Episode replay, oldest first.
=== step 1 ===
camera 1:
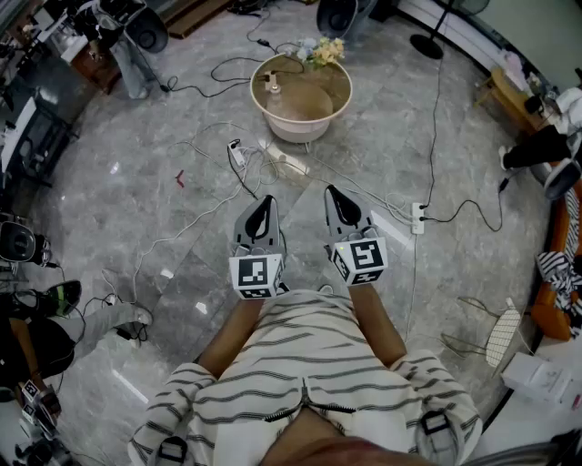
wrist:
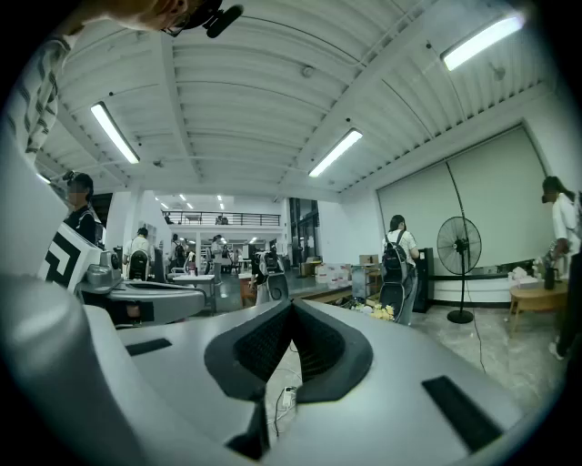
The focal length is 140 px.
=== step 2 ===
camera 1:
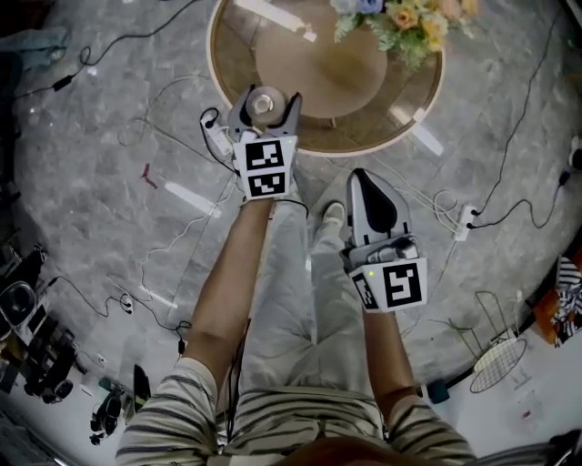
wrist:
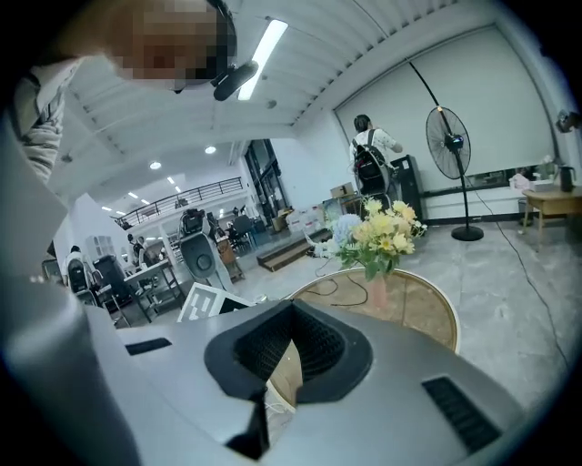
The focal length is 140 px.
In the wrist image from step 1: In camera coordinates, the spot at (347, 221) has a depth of 12 ft.
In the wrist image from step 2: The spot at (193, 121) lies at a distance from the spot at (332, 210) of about 10 ft.
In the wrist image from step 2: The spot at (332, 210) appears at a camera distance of 8 ft.
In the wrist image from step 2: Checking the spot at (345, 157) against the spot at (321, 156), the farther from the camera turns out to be the spot at (321, 156).
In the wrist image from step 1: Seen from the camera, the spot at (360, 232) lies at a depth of 11 ft.
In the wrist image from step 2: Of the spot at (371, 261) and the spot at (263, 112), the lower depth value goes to the spot at (371, 261).
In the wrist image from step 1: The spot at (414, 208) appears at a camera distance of 7 ft.
